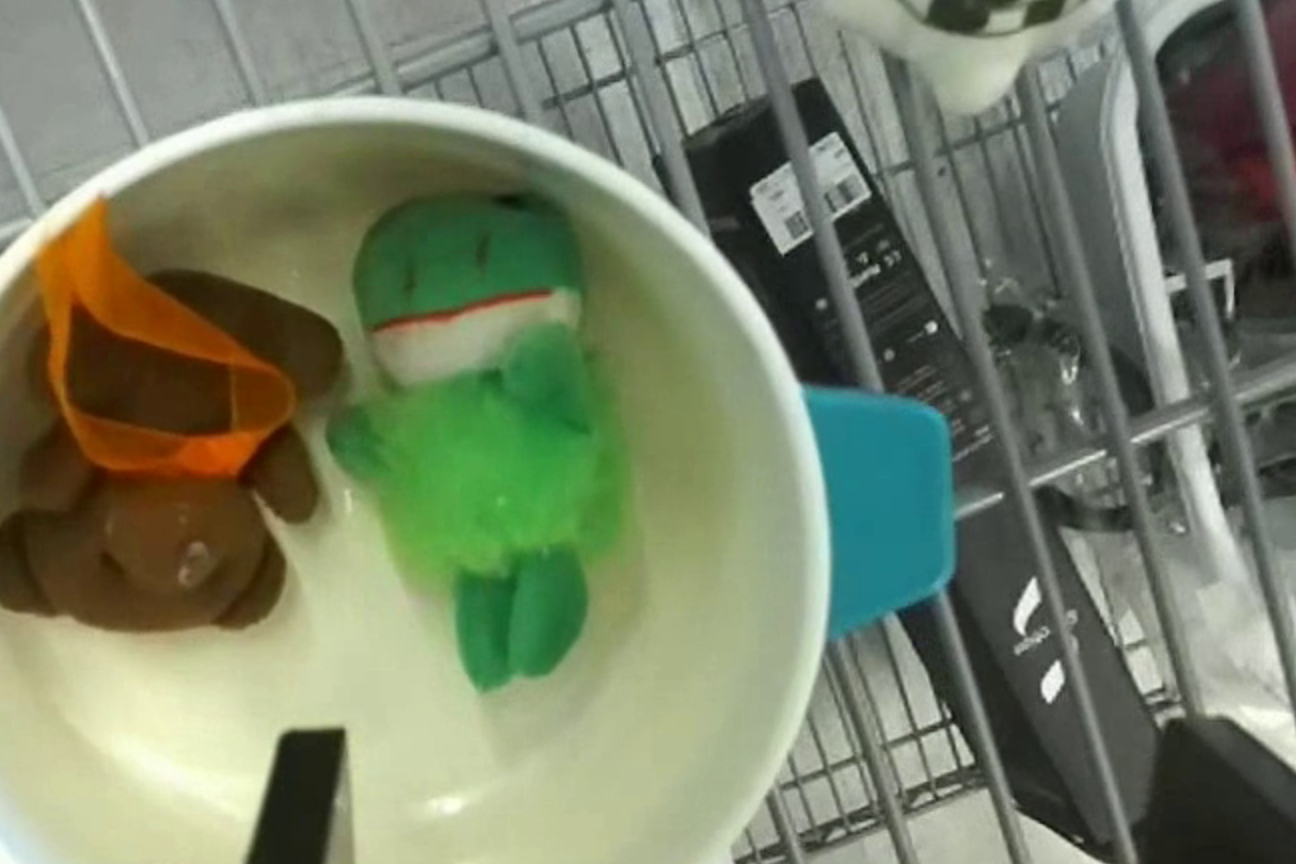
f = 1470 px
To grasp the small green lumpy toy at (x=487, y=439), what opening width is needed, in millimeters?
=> About 42 mm.
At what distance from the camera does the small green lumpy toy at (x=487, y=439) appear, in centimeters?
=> About 21.0 cm.
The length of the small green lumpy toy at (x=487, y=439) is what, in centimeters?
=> About 7.2 cm.
